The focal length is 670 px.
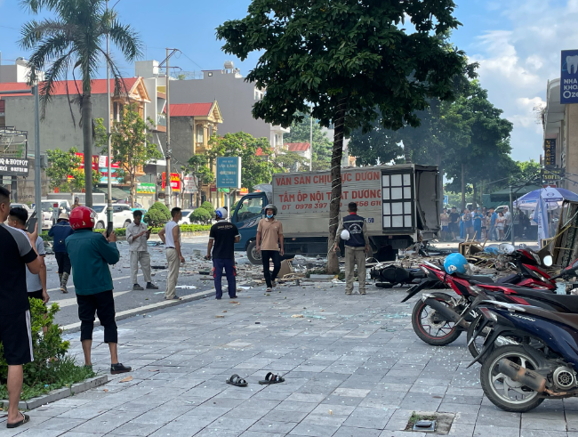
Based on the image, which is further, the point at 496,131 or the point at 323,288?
the point at 496,131

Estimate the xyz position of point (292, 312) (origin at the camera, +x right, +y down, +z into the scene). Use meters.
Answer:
(0.05, 1.52, 10.88)

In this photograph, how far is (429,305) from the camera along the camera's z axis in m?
7.93

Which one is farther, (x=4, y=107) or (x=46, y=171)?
(x=4, y=107)

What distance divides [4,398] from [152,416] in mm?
1358

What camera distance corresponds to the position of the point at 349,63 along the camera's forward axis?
1405 cm

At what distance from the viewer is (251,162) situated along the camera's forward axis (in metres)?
64.0

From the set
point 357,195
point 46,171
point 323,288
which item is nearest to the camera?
point 323,288

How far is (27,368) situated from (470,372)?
413 centimetres

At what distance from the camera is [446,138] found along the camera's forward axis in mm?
45312

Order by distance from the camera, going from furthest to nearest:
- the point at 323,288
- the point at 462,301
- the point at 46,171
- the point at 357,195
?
the point at 46,171 > the point at 357,195 > the point at 323,288 > the point at 462,301

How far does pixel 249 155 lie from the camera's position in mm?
63625

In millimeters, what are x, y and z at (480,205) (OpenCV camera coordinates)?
(16639, -1158, 58438)

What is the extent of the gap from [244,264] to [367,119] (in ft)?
22.2

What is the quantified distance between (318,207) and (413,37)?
6797 millimetres

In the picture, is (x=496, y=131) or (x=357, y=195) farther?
(x=496, y=131)

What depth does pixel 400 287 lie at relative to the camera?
14.3 m

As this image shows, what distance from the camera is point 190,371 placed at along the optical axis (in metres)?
6.72

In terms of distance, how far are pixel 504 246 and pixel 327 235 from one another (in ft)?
44.1

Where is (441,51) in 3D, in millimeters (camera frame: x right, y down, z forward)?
(3473, -3808, 15328)

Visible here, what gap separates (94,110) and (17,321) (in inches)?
2242

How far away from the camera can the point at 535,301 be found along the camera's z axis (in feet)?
18.3

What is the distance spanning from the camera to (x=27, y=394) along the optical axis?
18.4 ft
